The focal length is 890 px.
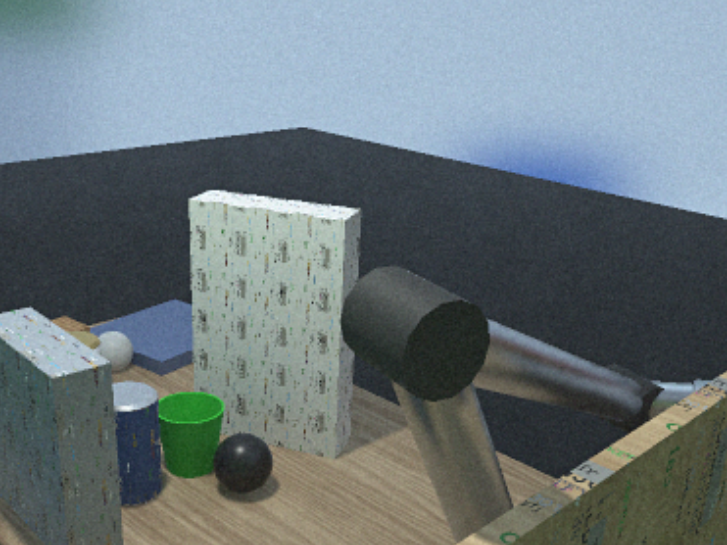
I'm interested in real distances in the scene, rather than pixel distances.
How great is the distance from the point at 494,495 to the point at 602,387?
11.02 inches

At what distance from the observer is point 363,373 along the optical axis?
290.2 cm

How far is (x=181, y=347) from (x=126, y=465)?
38.6 cm

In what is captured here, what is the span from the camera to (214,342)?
1.07 metres

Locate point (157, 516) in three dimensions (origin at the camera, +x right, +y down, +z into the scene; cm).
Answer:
(-21.9, 26.0, 92.9)

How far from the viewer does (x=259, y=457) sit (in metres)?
0.95

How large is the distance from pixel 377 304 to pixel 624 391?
0.47 meters

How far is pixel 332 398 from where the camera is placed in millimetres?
1037

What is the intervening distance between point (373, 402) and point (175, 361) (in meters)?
0.29

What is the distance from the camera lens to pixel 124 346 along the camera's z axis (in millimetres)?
1244

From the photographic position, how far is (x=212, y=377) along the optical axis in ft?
3.56

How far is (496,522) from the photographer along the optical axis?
0.51 m

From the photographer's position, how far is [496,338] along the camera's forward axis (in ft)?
2.03

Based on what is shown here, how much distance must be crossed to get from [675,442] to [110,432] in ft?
1.63

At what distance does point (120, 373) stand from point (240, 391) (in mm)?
267

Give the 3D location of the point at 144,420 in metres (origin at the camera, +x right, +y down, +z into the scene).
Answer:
(-0.229, 0.154, 0.917)

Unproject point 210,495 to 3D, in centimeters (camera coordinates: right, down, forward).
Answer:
(-17.0, 24.7, 97.3)

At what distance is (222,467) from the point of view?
3.120ft
